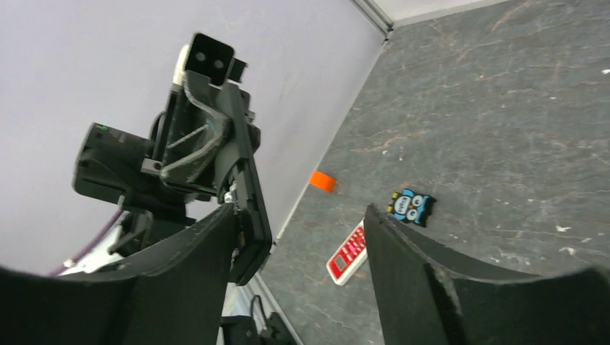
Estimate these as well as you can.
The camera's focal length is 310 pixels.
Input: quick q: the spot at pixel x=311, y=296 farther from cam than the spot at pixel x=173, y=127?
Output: Yes.
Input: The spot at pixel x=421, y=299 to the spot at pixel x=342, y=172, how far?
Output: Around 61.1cm.
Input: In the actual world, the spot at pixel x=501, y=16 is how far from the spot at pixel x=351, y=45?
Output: Around 36.4cm.
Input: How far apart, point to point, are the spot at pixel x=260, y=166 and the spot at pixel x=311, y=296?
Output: Around 34.1cm.
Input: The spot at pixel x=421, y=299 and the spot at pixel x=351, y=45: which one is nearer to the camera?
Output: The spot at pixel x=421, y=299.
